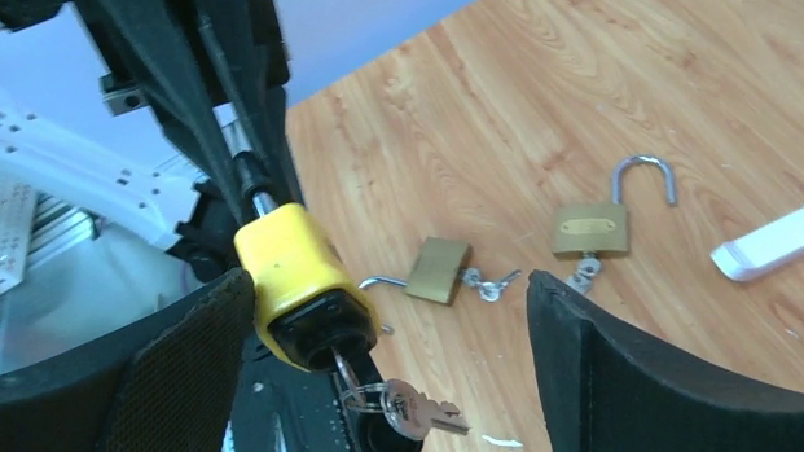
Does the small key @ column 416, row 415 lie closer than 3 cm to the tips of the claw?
No

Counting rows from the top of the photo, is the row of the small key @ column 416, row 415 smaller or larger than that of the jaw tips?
Larger

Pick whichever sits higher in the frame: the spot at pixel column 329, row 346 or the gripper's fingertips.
The gripper's fingertips

